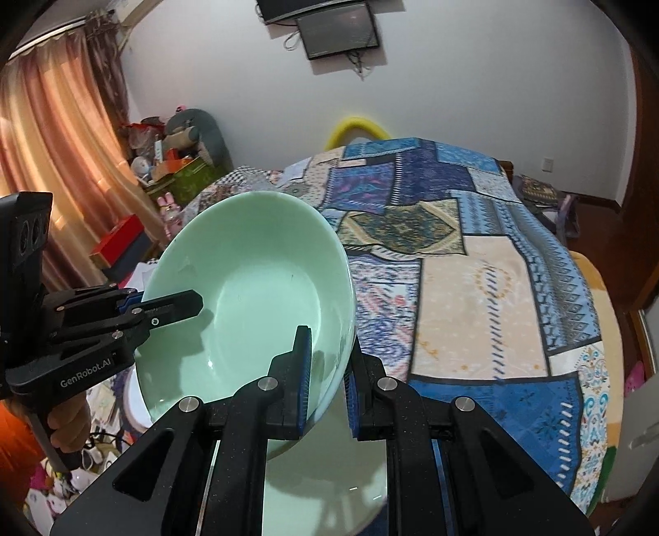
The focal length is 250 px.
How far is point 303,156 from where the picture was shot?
1.536 m

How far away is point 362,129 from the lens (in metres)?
1.292

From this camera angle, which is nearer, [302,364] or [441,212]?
[302,364]

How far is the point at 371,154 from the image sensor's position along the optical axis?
0.723 m

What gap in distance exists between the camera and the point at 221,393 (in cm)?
14.0

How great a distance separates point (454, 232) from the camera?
0.430 m

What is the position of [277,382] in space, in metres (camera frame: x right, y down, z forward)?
(-0.015, 0.035, 0.077)

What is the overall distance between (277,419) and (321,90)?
1.560 meters

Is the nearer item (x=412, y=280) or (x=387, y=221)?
(x=412, y=280)

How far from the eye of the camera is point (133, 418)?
0.265 meters

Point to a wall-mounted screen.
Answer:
(338, 30)

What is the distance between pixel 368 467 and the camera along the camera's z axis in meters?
0.180

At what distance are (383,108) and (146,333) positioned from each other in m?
1.500

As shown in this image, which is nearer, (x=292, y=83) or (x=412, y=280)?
(x=412, y=280)

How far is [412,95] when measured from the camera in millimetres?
1079

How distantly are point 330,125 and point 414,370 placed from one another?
58.17 inches

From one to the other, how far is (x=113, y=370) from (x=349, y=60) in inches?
60.31

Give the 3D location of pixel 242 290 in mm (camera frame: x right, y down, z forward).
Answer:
(-55, 12, 170)
